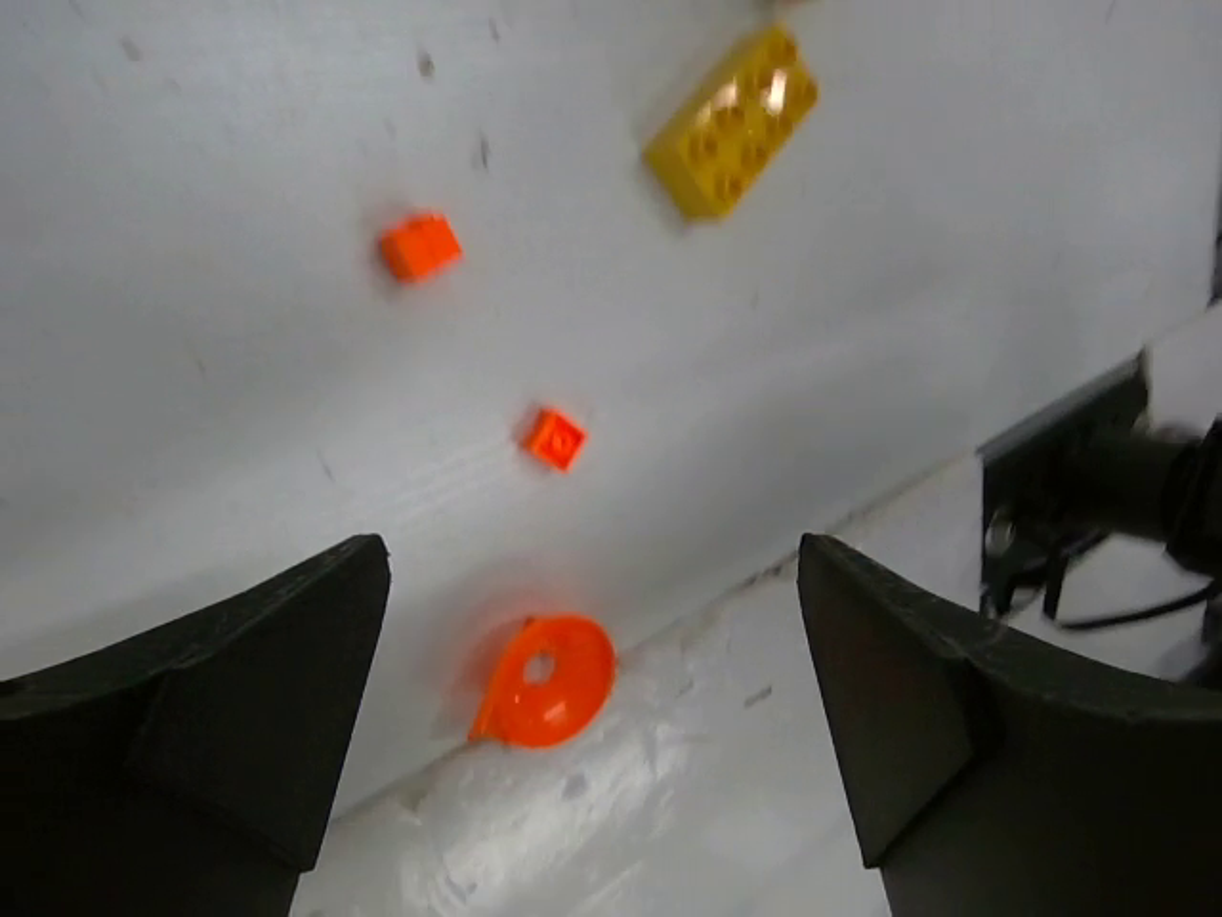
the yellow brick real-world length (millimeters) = 65
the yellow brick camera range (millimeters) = 244
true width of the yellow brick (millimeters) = 33
